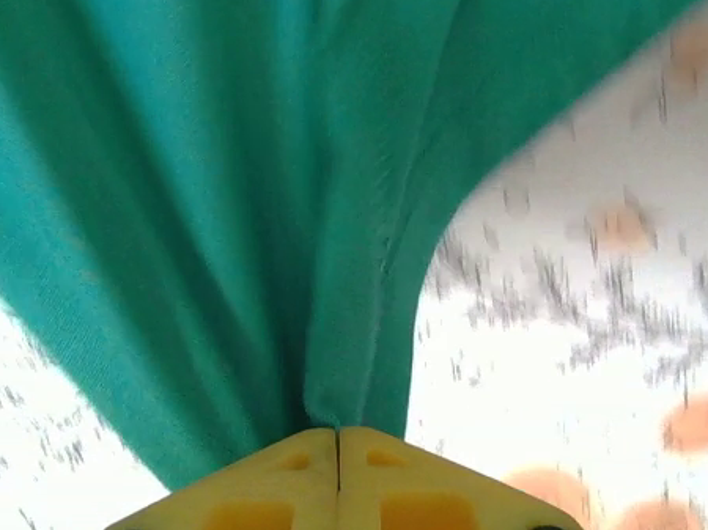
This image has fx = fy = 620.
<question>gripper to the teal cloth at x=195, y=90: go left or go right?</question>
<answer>left</answer>
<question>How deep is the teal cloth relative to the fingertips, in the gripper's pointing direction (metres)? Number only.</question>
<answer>0.069</answer>
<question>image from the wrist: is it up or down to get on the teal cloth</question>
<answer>up</answer>
